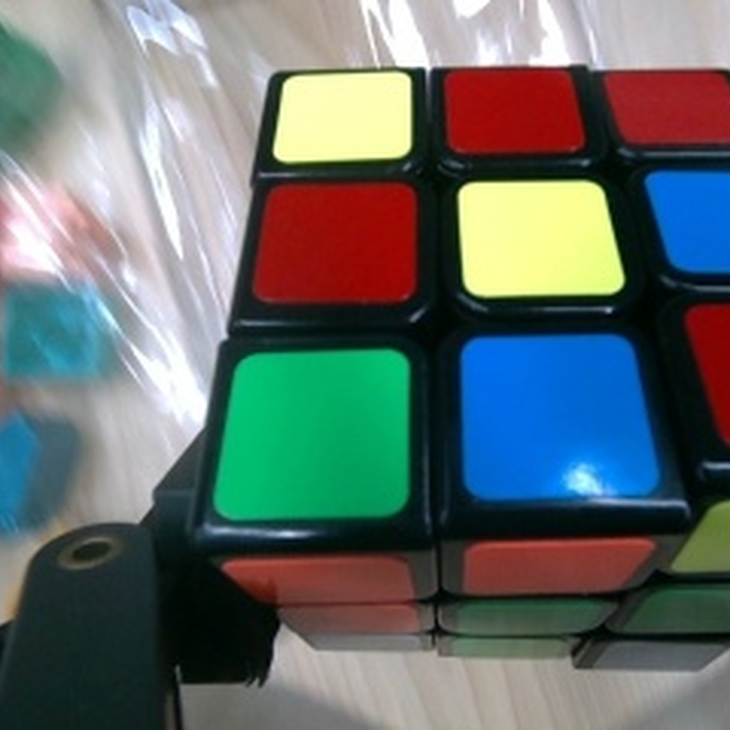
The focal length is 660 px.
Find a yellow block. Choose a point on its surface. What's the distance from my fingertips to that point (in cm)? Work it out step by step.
Where the fingertips would meet: at (495, 415), depth ≈ 11.2 cm
Yellow block: at (342, 111), depth ≈ 8.3 cm
Ahead = object depth − fingertip depth = 8.3 − 11.2 = -2.9 cm
Right of the fingertips ≈ -2.2 cm
Down from the fingertips ≈ -4.0 cm
Total distance = √(ahead² + right² + down²) = √((-2.9)² + (-2.2)² + (-4.0)²) = 5.4 cm
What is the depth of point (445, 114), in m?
0.083
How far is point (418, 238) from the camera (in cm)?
7.2
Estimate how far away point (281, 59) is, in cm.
27.3
